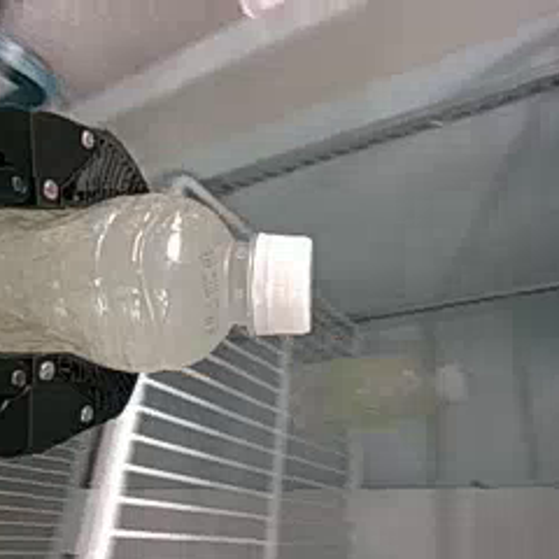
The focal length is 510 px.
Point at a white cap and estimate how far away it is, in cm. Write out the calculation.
Pixel: (280, 250)
Edge pixels: (281, 236), (281, 334)
Apparent span = 334 − 236 = 98 px
Real span ≈ 3.0 cm
Depth = focal length × real span / apparent span = 510 × 3.0 / 98 = 15.6 cm
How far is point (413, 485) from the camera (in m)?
0.53
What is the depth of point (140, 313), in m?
0.14
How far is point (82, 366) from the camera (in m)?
0.14
